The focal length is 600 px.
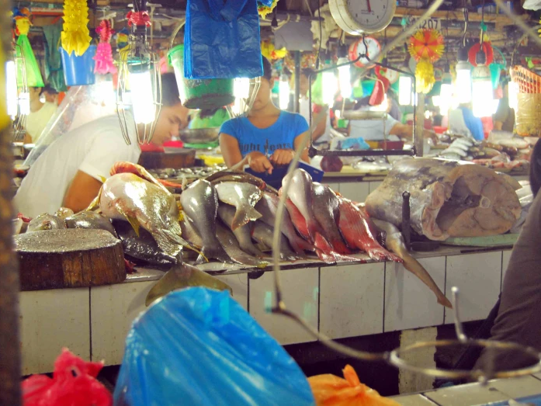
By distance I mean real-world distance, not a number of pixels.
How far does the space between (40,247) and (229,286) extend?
3.04 ft

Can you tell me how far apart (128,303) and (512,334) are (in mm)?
1801

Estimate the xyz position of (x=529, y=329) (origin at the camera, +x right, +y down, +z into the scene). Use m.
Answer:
(1.10, 0.54, 2.55)

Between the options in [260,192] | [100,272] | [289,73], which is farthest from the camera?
[289,73]

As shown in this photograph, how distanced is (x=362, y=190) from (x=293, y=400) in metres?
6.41

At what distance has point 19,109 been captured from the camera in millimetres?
5624

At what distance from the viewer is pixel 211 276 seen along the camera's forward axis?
2824 mm

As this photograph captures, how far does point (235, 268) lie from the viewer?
125 inches

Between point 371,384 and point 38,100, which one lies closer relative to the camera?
point 371,384

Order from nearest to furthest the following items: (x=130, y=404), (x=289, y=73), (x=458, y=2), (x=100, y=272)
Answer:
(x=130, y=404), (x=100, y=272), (x=458, y=2), (x=289, y=73)

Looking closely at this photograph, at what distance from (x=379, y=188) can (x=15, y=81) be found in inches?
132

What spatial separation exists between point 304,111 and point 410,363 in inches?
369

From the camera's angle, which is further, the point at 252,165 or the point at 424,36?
the point at 424,36

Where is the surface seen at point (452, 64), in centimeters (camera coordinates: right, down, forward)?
(402, -306, 1318)

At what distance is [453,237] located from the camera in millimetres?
3762

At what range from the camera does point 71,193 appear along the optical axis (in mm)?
4545

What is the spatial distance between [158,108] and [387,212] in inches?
76.3

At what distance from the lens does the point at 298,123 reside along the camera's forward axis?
17.3 feet

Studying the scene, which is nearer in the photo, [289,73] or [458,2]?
[458,2]

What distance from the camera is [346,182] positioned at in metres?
7.59

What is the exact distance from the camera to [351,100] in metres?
12.0

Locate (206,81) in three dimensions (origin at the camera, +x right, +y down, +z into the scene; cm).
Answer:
(-41, -77, 374)

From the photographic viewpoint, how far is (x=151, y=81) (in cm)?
424
